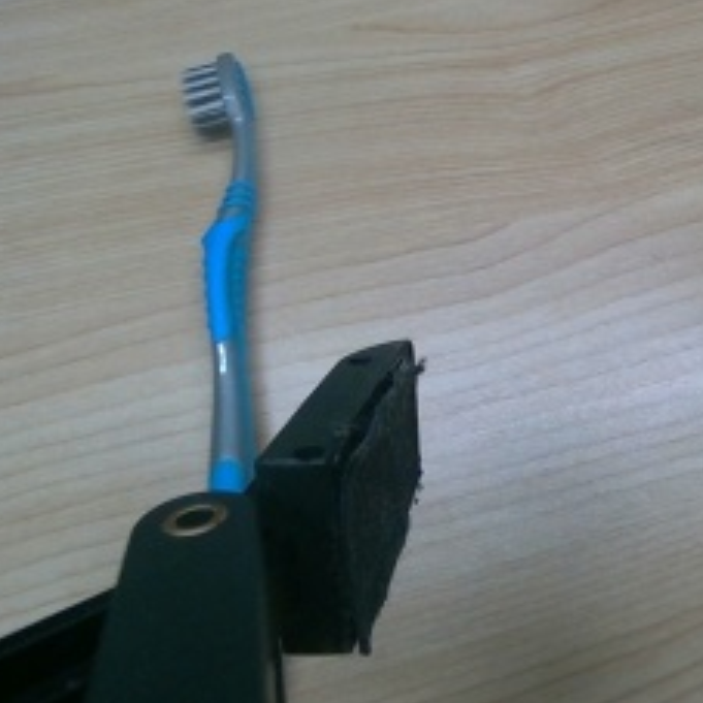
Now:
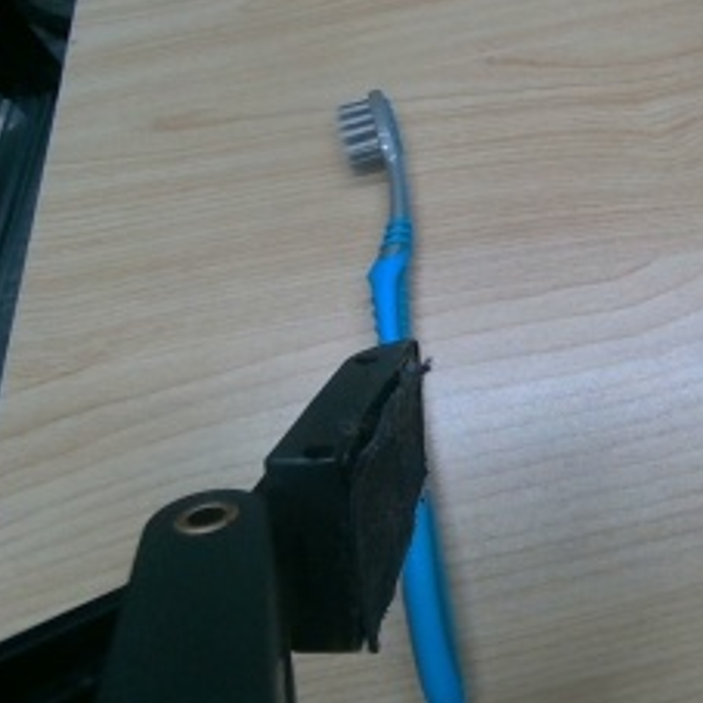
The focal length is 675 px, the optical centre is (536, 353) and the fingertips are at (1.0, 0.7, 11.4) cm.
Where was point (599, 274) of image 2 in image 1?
[454, 236]
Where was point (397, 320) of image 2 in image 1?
[228, 286]
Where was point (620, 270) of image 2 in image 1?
[477, 232]
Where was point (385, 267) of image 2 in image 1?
[220, 230]
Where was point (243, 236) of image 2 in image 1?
[75, 206]
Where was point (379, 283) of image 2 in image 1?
[211, 247]
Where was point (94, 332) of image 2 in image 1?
out of view
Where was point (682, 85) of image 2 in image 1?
[552, 49]
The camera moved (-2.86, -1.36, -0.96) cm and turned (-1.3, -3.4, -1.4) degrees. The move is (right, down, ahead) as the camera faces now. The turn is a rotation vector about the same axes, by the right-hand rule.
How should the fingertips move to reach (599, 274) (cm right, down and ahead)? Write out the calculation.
Match in image 1: (454, 236)
Lens distortion: small
Without the rotation = (454, 236) rotated by (1.3, 3.4, 1.4) degrees = (497, 219)
Parallax in x = 497 - 599 = -102 px
Pixels from centre = 497 - 536 = -39 px
Depth = (focal length × move right - pixels from centre × move ahead) / parallax = (675 × (-2.86) - (-39) × (-0.96)) / (-102) = (-1930.5 - 37.44) / (-102) = -1967.94 / (-102) = 19.3 cm
Right of the camera = (x - centre x) × depth / focal length = (599 - 536) × 19.3 / 675 = 1.8 cm
Down from the camera = (y - centre y) × depth / focal length = (274 - 353) × 19.3 / 675 = -2.3 cm
Offset = (right, down, depth) - fingertips = (1.8, -2.3, 19.3) - (1.0, 0.7, 11.4) = (0.8, -3.0, 7.9) cm
Would the fingertips close on that exact spot? no
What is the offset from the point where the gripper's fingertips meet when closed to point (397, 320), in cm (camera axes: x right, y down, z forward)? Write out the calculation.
Match in image 1: (228, 286)
Lens distortion: small
Without the rotation = (228, 286) rotated by (1.3, 3.4, 1.4) degrees = (276, 265)
Parallax in x = 276 - 397 = -121 px
Pixels from centre = 276 - 536 = -260 px
Depth = (focal length × move right - pixels from centre × move ahead) / parallax = (675 × (-2.86) - (-260) × (-0.96)) / (-121) = (-1930.5 - 249.6) / (-121) = -2180.1 / (-121) = 18.0 cm
Right of the camera = (x - centre x) × depth / focal length = (397 - 536) × 18.0 / 675 = -3.7 cm
Down from the camera = (y - centre y) × depth / focal length = (320 - 353) × 18.0 / 675 = -0.9 cm
Offset = (right, down, depth) - fingertips = (-3.7, -0.9, 18.0) - (1.0, 0.7, 11.4) = (-4.7, -1.6, 6.6) cm
Would the fingertips close on that exact spot? no
